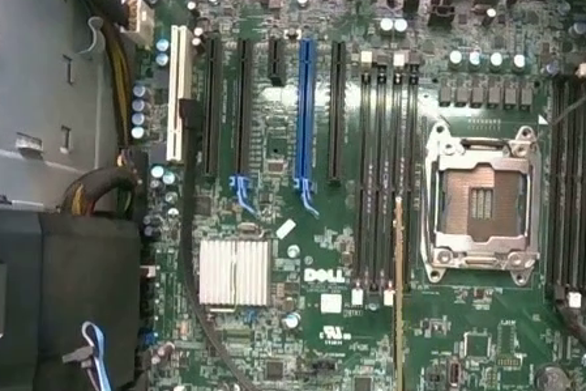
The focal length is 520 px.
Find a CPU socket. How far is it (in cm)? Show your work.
Location: (480, 202)
Endpoints: (478, 268), (484, 137)
Size in pixels = √((484 - 478)² + (268 - 137)²) = 131 px
Real size ≈ 8.4 cm
Distance = focal length × real size / size in pixels = 520 × 8.4 / 131 = 33.3 cm
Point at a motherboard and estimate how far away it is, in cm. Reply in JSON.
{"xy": [409, 166], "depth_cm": 33.3}
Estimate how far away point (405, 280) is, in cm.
33.5
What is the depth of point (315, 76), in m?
0.336
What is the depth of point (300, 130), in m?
0.330
